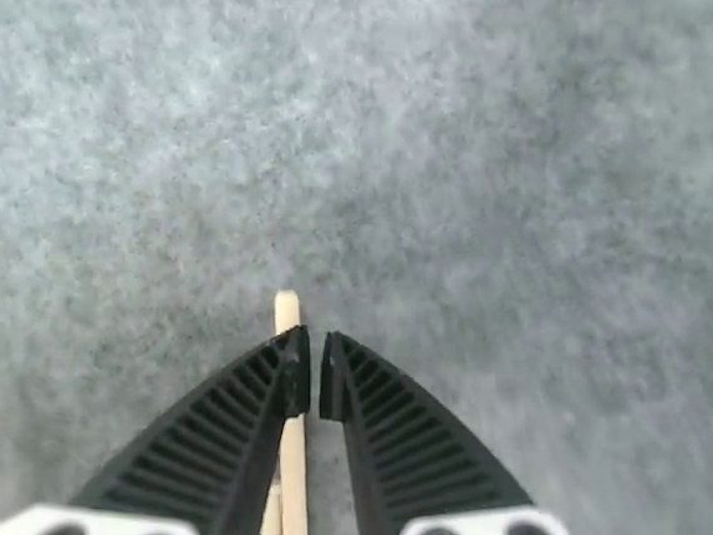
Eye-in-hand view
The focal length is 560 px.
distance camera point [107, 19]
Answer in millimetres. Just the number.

143

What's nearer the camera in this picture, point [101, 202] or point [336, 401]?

point [336, 401]

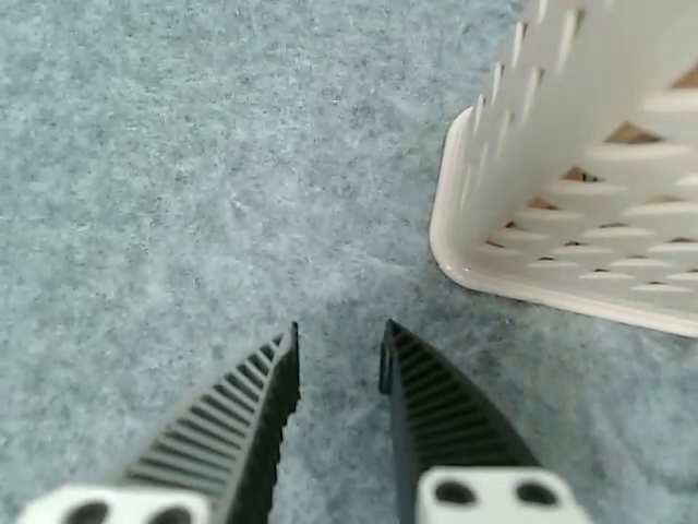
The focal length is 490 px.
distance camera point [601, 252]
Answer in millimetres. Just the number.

113

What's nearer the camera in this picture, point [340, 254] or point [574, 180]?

point [574, 180]

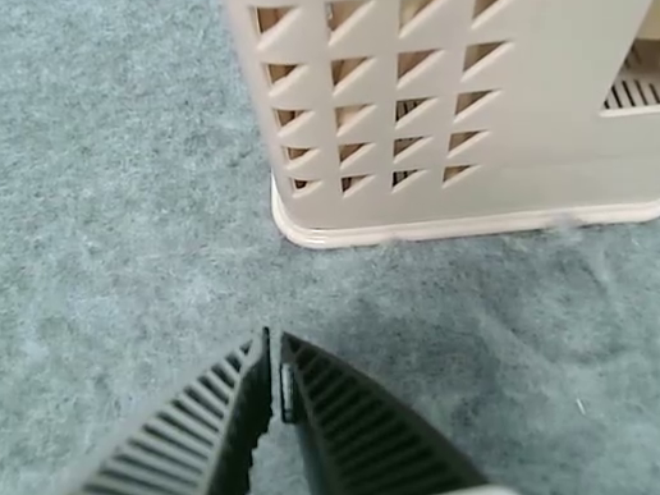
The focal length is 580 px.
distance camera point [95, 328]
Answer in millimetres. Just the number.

185

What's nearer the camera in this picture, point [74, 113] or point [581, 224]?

point [581, 224]

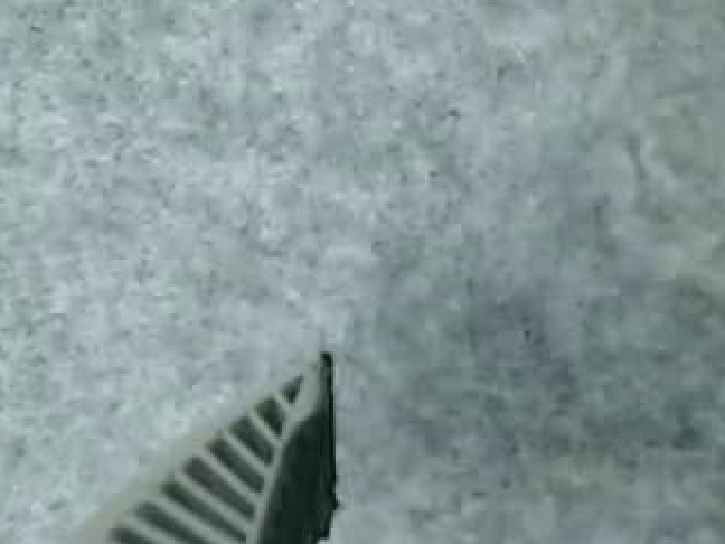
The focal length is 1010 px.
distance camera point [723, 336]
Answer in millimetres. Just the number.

142

